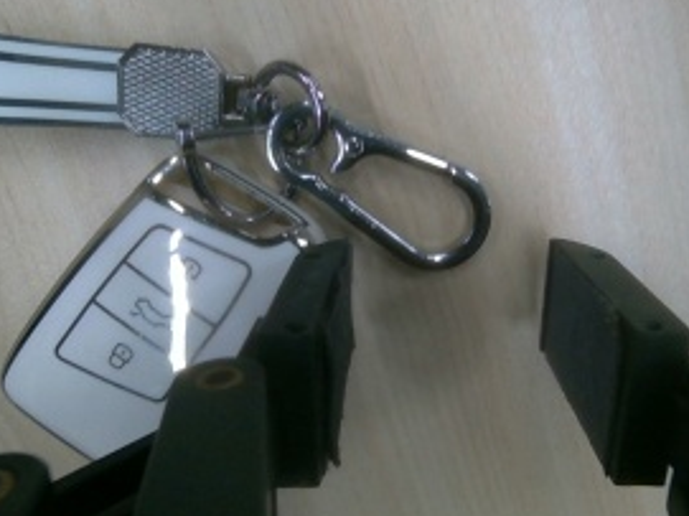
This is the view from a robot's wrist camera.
Prompt: Say the depth of the car key fob near (133, 316). Answer in cm. Answer in a sentence.
Response: Seen from the camera, the car key fob near (133, 316) lies at a depth of 12.2 centimeters.

Prompt: i need the depth for point (405, 499)
Answer in cm. Answer in a sentence.
Response: Point (405, 499) sits 13.8 centimeters from the camera.

Prompt: what depth is point (469, 448) at
Answer in cm. Answer in a sentence.
Response: The camera is separated from point (469, 448) by 13.2 centimeters.

Prompt: I want to know how far point (247, 72) is from the camera. Answer in cm. Answer in a sentence.
Response: Point (247, 72) has a depth from the camera of 11.2 centimeters.

